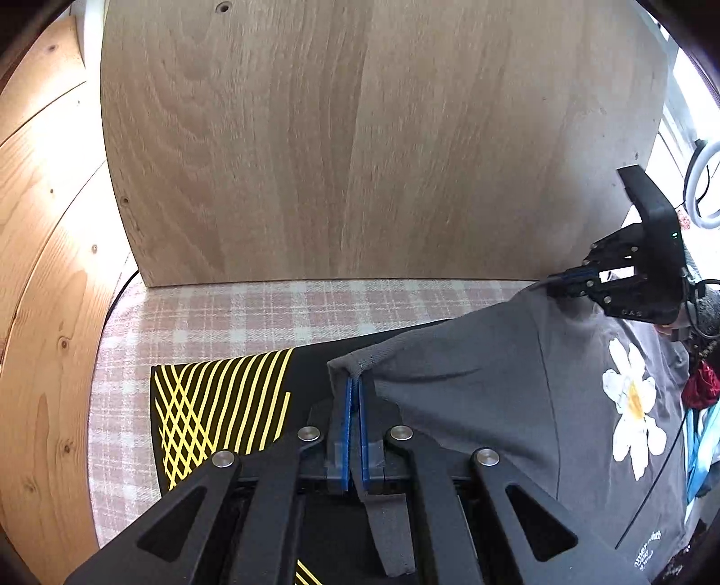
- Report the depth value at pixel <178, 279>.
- 0.210 m
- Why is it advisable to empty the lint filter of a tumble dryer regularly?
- Emptying the lint filter maintains good airflow and reduces the risk of fire.
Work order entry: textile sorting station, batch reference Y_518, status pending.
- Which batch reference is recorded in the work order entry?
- The recorded batch reference is Y_518.
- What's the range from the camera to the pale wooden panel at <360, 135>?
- 0.175 m
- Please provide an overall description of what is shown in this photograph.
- A dark grey garment with a white flower design is stretched between a black gripper at the bottom of the view and another black gripper on the right. Beneath it lie a black fabric item with yellow lines and a pale plaid cloth. Wooden surfaces are visible at the top and along the left side.
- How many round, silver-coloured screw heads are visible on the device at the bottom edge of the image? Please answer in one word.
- Four
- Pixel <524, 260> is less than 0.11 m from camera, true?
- no
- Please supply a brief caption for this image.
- Grey floral garment held by two grippers
